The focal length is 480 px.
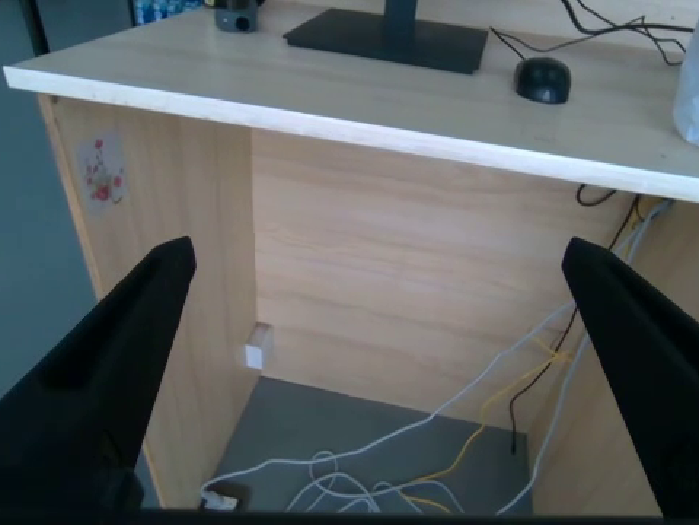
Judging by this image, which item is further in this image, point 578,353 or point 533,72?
point 578,353

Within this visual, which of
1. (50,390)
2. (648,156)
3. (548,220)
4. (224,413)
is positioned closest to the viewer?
(50,390)

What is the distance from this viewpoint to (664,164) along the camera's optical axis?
1.174 feet

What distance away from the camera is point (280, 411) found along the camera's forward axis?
117.8cm

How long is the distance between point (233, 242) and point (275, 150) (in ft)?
0.628

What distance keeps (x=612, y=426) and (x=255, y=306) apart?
75.7 cm

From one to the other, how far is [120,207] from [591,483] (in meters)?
0.901

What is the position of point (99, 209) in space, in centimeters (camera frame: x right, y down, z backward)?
(-28.8, -6.0, -53.0)

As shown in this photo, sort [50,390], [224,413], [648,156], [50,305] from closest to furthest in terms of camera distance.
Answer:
1. [50,390]
2. [648,156]
3. [224,413]
4. [50,305]

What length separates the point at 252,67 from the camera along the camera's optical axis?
0.459 metres

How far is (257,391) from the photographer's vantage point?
3.962 ft

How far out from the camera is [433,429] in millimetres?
1168

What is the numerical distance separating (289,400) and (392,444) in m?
0.282

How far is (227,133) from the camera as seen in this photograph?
78.8 cm

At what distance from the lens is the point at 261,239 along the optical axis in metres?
1.000

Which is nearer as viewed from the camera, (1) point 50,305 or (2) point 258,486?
(2) point 258,486

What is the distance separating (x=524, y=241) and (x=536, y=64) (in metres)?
0.485

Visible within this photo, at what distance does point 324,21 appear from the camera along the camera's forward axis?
61.7 centimetres

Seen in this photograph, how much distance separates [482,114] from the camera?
0.410 meters

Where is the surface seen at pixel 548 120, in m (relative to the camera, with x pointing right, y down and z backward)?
(0.171, -0.123, -0.415)

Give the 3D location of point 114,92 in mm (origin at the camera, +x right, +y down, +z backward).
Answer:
(-195, -139, -383)
